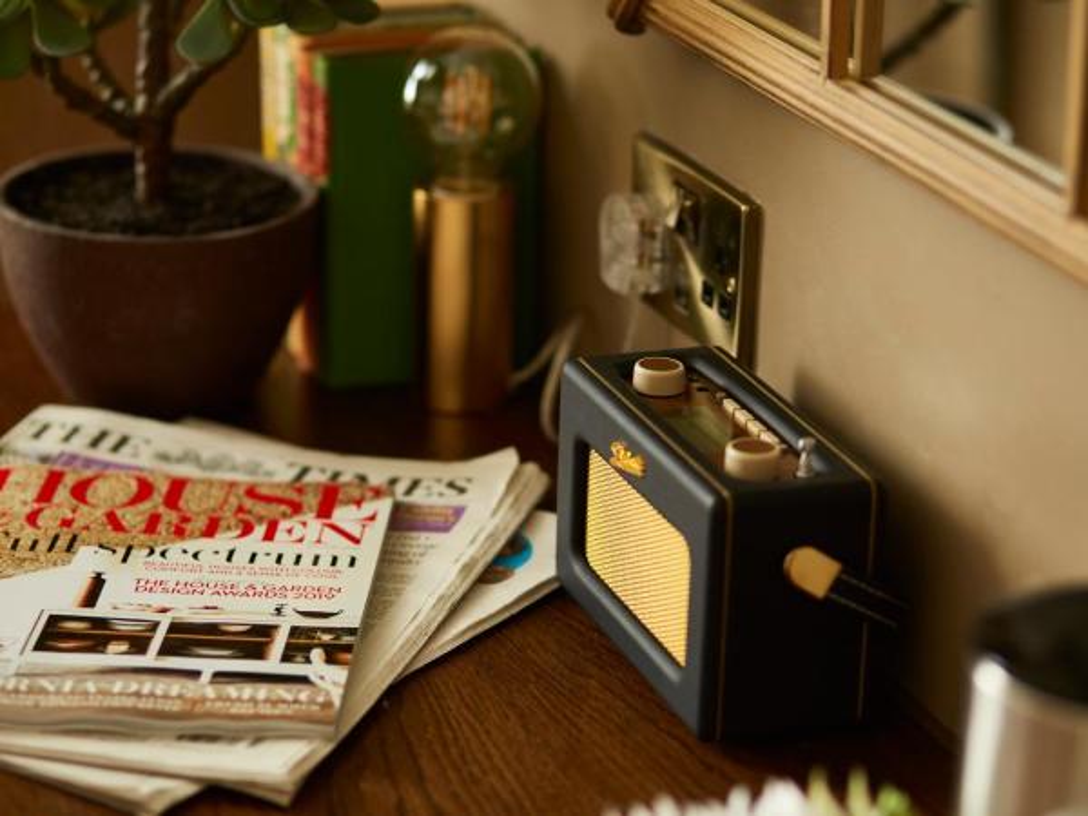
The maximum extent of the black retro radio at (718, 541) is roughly 0.20 m.
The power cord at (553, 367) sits 1.68 m from the camera.
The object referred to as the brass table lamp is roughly 0.22 m long.
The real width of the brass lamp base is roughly 0.05 m.
